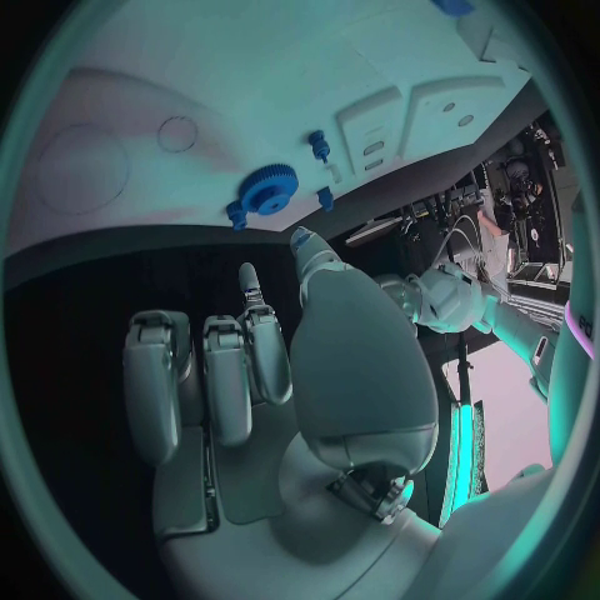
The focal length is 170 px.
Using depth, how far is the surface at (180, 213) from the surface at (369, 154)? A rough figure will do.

19 cm.

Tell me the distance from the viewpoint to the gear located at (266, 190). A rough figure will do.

14 cm.

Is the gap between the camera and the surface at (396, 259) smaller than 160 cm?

Nope.

